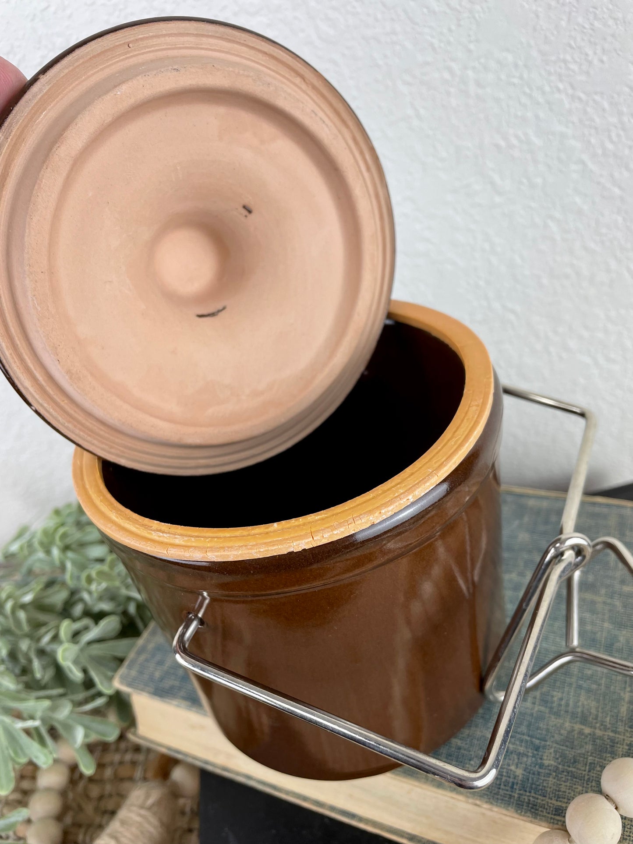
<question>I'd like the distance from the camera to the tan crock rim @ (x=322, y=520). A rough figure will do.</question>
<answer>About 27cm from the camera.</answer>
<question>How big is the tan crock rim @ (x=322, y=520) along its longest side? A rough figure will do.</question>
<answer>I make the tan crock rim @ (x=322, y=520) about 12cm.</answer>
